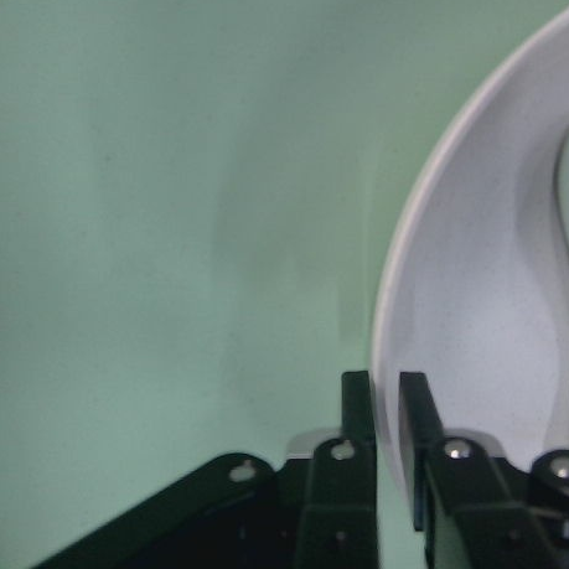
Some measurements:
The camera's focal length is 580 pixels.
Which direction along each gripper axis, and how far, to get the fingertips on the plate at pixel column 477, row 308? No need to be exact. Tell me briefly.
Should be 0.03 m right, 0.02 m up and 0.04 m forward.

